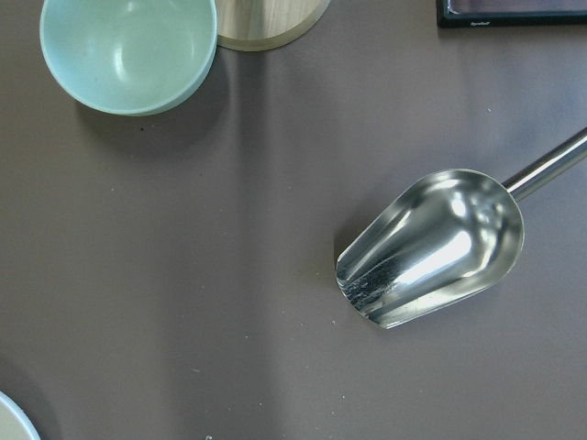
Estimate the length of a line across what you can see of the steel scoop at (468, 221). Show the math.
Real span ≈ 9.3 cm
Edge pixels: (447, 171), (495, 282)
Apparent span = √((495 − 447)² + (282 − 171)²) = 121 px
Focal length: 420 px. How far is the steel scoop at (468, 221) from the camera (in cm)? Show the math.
Distance from the camera = focal length × real span / apparent span = 420 × 9.3 / 121 = 32.3 cm
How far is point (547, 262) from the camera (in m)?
0.36
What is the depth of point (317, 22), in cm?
37.3
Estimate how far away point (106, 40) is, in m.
0.36
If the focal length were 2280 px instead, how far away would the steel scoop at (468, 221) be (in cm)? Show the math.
Distance from the camera = focal length × real span / apparent span = 2280 × 9.3 / 121 = 175.2 cm
